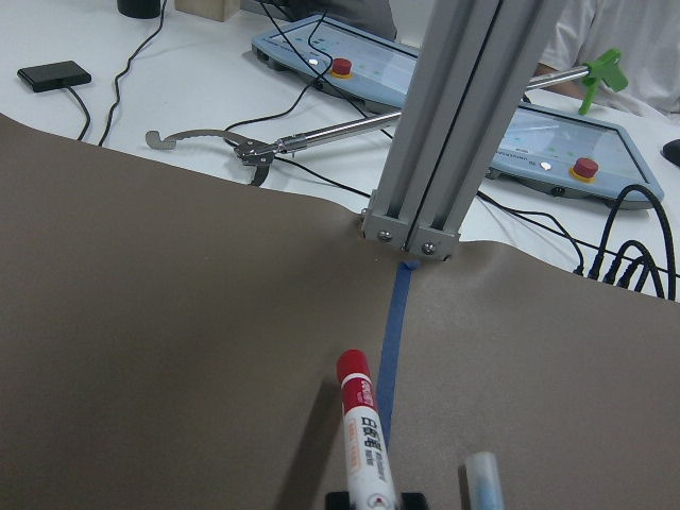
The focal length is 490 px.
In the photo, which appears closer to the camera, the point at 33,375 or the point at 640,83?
the point at 33,375

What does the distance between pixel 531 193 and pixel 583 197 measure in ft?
0.26

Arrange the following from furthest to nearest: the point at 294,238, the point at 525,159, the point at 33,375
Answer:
the point at 525,159, the point at 294,238, the point at 33,375

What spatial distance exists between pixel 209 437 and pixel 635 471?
8.97 inches

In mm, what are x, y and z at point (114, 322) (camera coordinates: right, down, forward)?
(-124, 36, 271)

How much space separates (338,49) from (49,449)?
0.76 m

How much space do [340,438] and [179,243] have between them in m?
0.16

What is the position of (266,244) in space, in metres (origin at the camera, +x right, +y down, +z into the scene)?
(-0.051, -0.008, 0.338)

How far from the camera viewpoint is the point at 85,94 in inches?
24.81

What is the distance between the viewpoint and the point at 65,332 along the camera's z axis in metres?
0.26

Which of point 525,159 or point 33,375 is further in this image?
point 525,159

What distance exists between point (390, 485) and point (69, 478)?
0.14m

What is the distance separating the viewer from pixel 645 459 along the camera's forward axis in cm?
27.4

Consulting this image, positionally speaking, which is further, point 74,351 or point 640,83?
point 640,83

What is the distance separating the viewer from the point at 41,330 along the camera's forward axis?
25.8cm

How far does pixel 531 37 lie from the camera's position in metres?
0.26

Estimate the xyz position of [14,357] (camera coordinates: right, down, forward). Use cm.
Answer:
(-16.2, 5.0, 24.4)

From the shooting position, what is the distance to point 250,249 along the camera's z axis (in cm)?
33.3

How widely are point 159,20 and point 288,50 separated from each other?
0.25 meters

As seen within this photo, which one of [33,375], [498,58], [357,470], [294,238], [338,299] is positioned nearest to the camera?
[357,470]

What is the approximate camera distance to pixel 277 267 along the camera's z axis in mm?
325

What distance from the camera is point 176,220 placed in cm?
34.0

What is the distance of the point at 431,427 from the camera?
26.2cm
